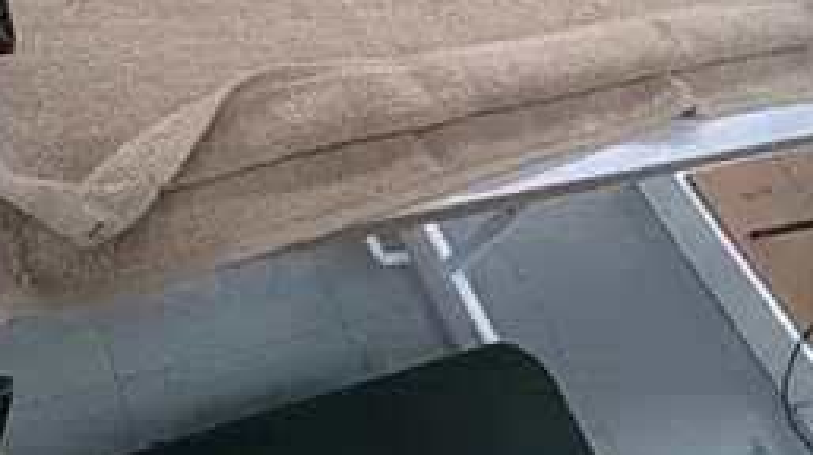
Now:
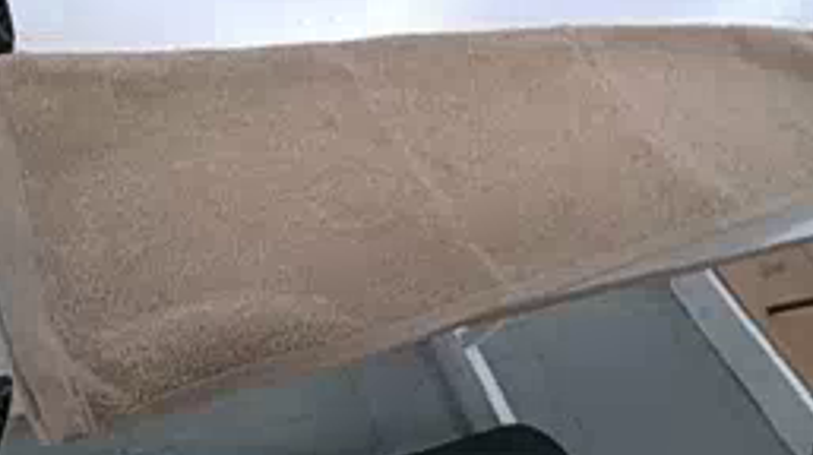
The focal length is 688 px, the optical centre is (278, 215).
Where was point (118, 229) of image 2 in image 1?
[74, 111]
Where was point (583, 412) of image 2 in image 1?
[565, 333]
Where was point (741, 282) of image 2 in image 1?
[722, 202]
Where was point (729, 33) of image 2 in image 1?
out of view
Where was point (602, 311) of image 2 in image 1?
[587, 236]
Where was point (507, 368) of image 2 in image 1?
[490, 289]
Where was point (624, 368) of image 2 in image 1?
[607, 291]
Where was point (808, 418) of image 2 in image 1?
[783, 338]
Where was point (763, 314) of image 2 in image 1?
[744, 237]
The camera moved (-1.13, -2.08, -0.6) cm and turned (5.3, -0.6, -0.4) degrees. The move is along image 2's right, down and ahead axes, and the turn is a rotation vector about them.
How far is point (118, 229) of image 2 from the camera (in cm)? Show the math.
Match in image 1: (74, 111)
Lens distortion: small
Corrected for the turn = (74, 111) rotated by (-5.3, 0.6, 0.4) degrees = (84, 174)
Shift in y = 174 - 229 = -55 px
Pixels from centre = 174 - 215 = -41 px
Depth = (focal length × move down - pixels from centre × move ahead) / shift = (688 × (-2.08) - (-41) × (-0.6)) / (-55) = (-1431.04 - 24.6) / (-55) = -1455.64 / (-55) = 26.5 cm
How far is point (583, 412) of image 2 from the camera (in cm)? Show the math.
Match in image 1: (565, 333)
Lens distortion: small
Corrected for the turn = (565, 333) rotated by (-5.3, 0.6, 0.4) degrees = (578, 403)
Shift in y = 403 - 412 = -9 px, too small to triangulate
Estimated depth ≈ 134.1 cm
